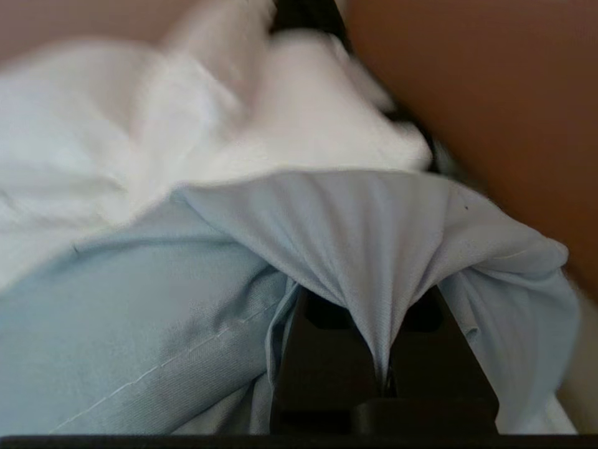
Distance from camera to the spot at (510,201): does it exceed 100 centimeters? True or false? false
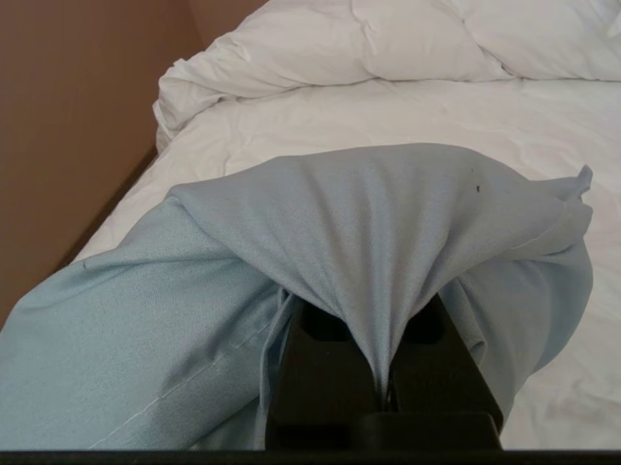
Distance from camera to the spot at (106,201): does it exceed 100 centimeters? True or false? true
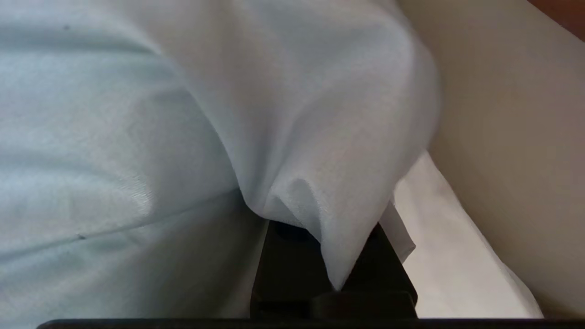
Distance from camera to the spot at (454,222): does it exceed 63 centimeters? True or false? false
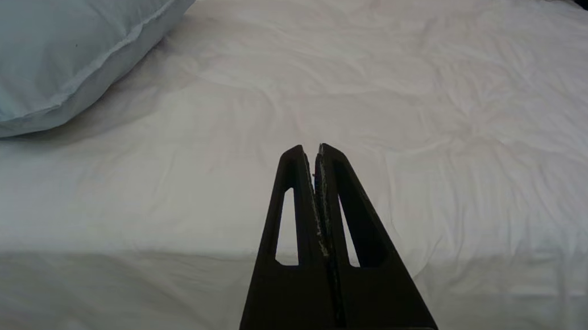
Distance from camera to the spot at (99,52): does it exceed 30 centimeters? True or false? true
